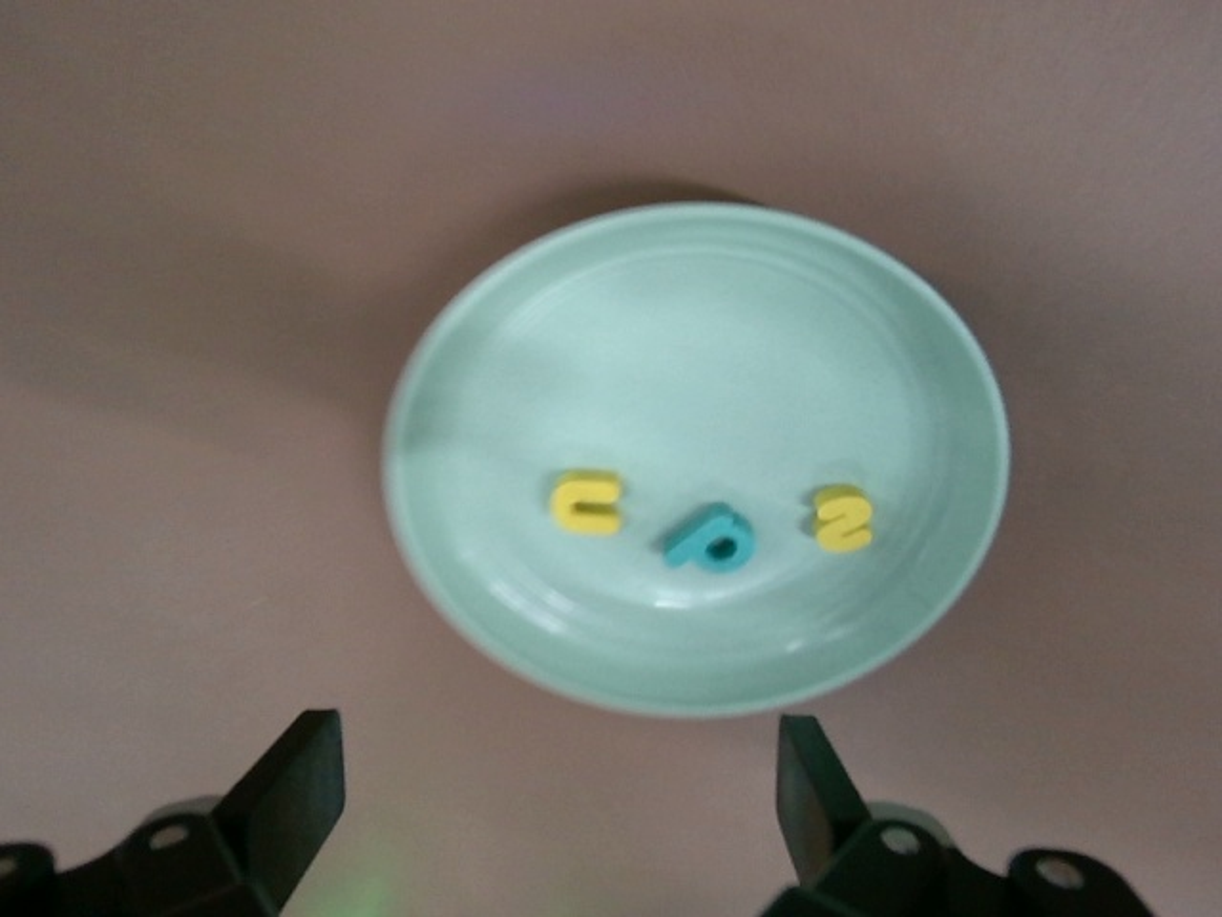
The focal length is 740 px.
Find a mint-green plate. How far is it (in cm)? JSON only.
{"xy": [732, 354], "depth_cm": 23.5}
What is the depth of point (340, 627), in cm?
31.9
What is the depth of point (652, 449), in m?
0.26
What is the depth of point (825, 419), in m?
0.25
